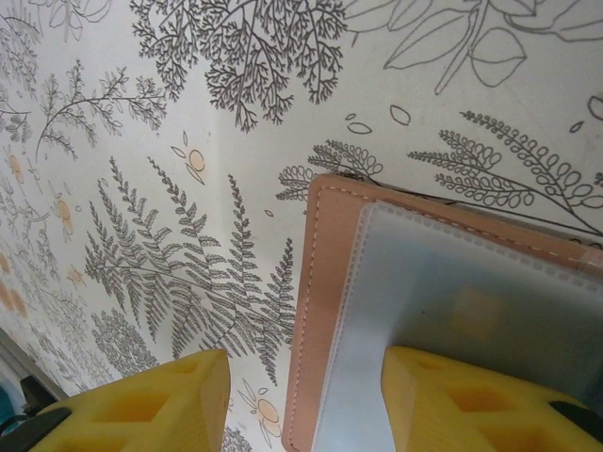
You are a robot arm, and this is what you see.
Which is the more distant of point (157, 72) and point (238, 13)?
point (157, 72)
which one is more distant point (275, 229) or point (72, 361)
point (72, 361)
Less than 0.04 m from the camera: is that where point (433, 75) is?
no
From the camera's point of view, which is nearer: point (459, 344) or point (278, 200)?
point (459, 344)
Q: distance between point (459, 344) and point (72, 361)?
about 0.304 m
